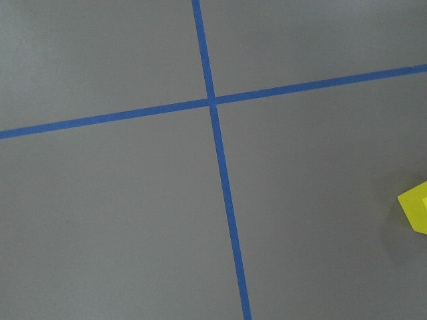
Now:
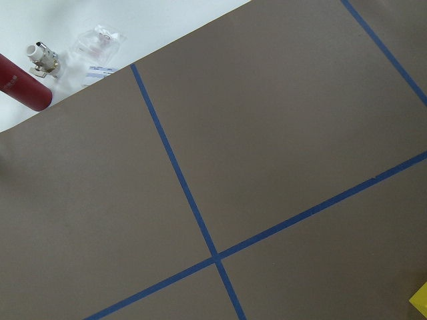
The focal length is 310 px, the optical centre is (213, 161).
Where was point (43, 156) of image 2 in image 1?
out of view
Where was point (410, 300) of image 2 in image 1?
[399, 196]
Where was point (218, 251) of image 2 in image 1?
[216, 95]
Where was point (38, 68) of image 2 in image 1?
out of view
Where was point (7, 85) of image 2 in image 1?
out of view
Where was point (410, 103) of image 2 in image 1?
out of view
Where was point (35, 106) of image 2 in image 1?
out of view
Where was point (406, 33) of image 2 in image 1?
out of view
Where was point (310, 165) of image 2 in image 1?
[351, 30]
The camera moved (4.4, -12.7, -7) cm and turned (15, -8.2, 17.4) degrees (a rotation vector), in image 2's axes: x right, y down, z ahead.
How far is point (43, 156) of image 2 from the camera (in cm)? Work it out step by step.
In image 1: out of view, so can't triangulate
Depth by eye ~ 58.8 cm
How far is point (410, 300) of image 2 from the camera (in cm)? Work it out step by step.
In image 1: (399, 196)
Lens distortion: small
Without the rotation = (399, 196) rotated by (-15, 8.2, -17.4) degrees = (491, 214)
Shift in y = 214 - 300 = -86 px
Pixels from centre = 214 - 161 = 53 px
Depth = (focal length * move down - pixels from centre * move ahead) / shift = (310 * (-12.7) - 53 * (-7)) / (-86) = (-3937 - (-371)) / (-86) = -3566 / (-86) = 41.5 cm
